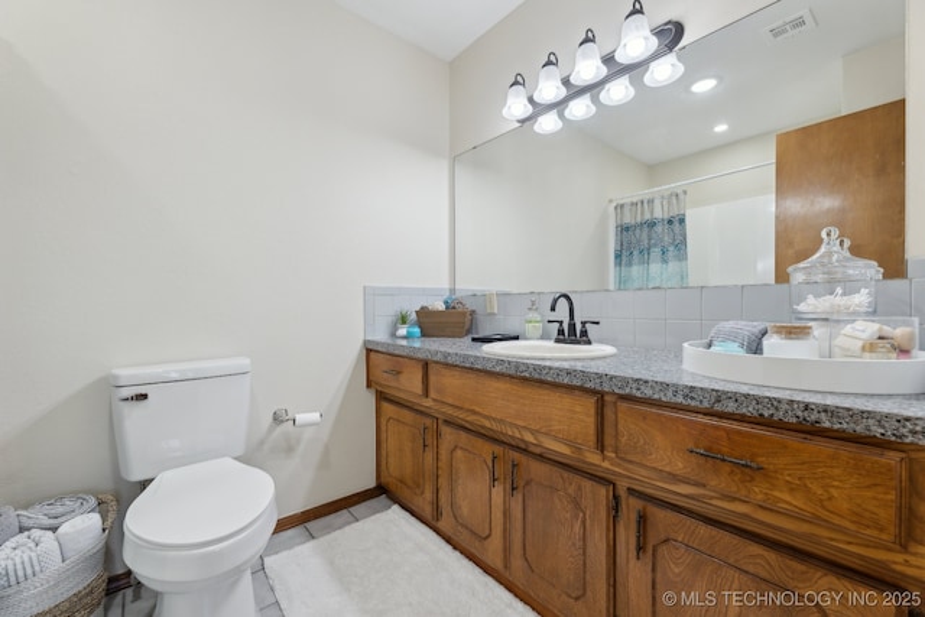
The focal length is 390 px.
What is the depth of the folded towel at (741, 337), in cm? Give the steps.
Endpoints: (709, 333), (764, 336)
Actual span ≈ 14.0 cm
Apparent span = sqrt((764 - 709)^2 + (336 - 333)^2) = 55 px
Distance from the camera = focal length * actual span / apparent span = 390 * 14.0 / 55 = 99.3 cm
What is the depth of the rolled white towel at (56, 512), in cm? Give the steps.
Endpoints: (18, 525), (97, 501)
Actual span ≈ 25.6 cm
Apparent span = sqrt((97 - 18)^2 + (525 - 501)^2) = 83 px
Distance from the camera = focal length * actual span / apparent span = 390 * 25.6 / 83 = 120.3 cm
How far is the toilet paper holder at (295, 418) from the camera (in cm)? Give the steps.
Endpoints: (272, 416), (321, 420)
Actual span ≈ 22.3 cm
Apparent span = sqrt((321 - 272)^2 + (420 - 416)^2) = 49 px
Distance from the camera = focal length * actual span / apparent span = 390 * 22.3 / 49 = 177.5 cm
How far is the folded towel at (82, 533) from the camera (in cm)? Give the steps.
Endpoints: (58, 544), (103, 523)
Actual span ≈ 14.0 cm
Apparent span = sqrt((103 - 58)^2 + (544 - 523)^2) = 50 px
Distance from the camera = focal length * actual span / apparent span = 390 * 14.0 / 50 = 109.2 cm
